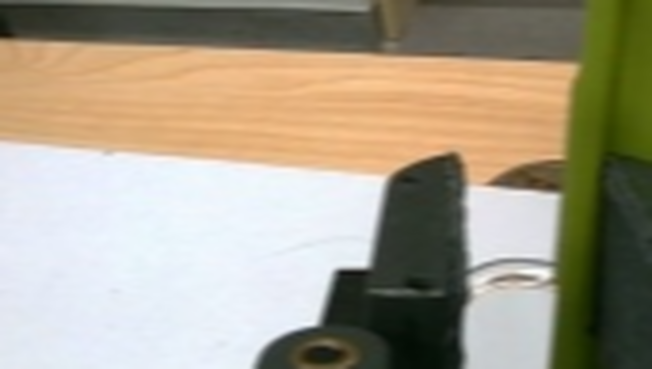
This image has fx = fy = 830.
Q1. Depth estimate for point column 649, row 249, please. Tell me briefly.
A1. Somewhere near 7.4cm.

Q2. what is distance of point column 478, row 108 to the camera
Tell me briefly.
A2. Around 30.3cm.

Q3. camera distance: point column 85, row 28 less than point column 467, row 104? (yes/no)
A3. No

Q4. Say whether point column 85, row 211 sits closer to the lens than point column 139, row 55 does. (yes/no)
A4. Yes

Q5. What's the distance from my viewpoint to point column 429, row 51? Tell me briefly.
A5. Depth: 146.3cm.

